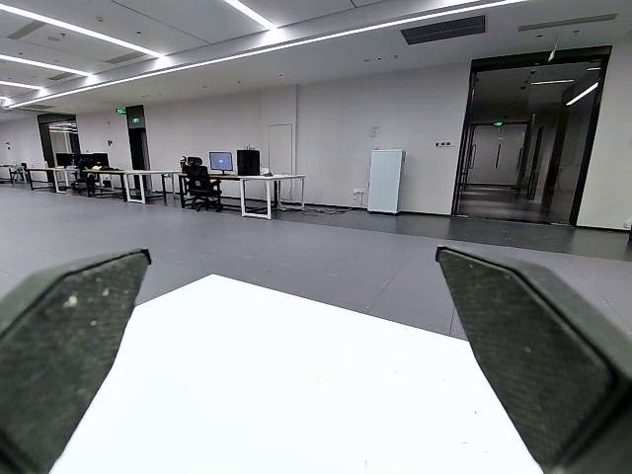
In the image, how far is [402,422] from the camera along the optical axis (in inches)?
11.22

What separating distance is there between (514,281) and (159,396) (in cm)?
34.9

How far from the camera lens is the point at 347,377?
342 millimetres

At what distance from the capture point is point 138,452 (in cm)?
25.0

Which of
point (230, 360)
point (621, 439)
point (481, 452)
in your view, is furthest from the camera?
point (230, 360)

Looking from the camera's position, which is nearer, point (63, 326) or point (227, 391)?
point (63, 326)

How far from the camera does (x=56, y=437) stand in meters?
0.06

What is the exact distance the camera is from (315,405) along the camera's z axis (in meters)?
0.30

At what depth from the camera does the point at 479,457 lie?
25.0cm

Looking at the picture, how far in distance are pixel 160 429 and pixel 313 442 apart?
0.458 ft

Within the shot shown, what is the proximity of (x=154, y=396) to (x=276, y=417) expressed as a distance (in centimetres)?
13.0

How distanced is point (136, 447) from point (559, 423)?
308 mm

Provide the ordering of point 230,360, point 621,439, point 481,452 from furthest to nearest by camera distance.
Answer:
point 230,360 → point 481,452 → point 621,439

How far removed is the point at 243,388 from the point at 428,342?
0.806 ft

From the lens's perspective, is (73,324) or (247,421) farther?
(247,421)

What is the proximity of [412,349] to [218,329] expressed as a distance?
0.27 m

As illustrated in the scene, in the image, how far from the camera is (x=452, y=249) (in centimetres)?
8.8

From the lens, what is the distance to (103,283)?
74 millimetres

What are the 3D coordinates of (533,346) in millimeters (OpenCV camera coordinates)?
(48, 21, 64)

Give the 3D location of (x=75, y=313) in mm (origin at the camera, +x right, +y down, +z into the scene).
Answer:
(-50, 15, 64)

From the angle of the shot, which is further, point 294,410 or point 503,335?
point 294,410

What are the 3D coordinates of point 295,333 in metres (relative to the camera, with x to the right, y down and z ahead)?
(-0.018, 0.125, 0.427)

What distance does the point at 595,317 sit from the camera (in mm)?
58
